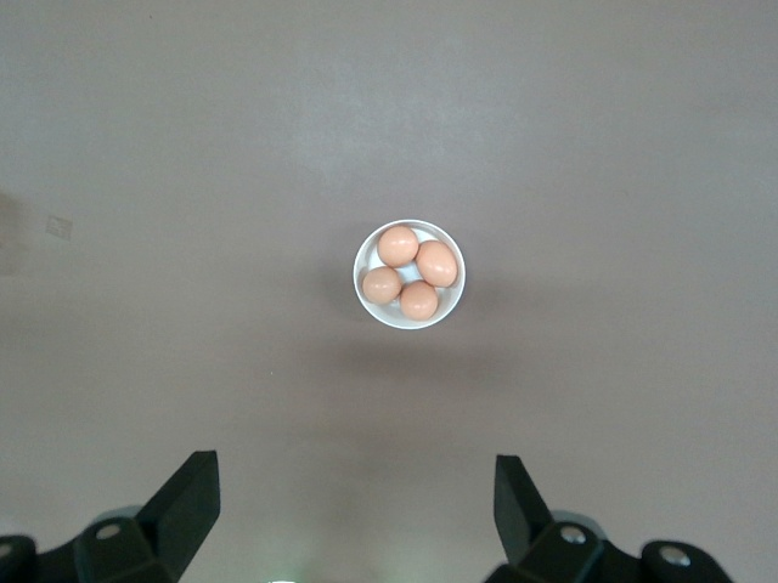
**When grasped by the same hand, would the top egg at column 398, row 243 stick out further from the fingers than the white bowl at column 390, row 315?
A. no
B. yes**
A

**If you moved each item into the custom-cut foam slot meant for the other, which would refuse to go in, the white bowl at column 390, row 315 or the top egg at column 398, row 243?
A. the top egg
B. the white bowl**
B

